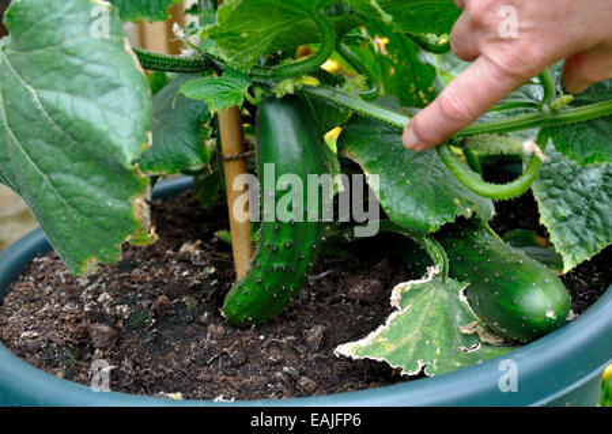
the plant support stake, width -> 1.2 cm
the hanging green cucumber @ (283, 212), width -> 3.5 cm
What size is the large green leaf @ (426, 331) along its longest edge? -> 10.0 cm
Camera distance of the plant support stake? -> 64.3 cm
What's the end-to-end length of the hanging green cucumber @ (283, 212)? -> 12.8 cm
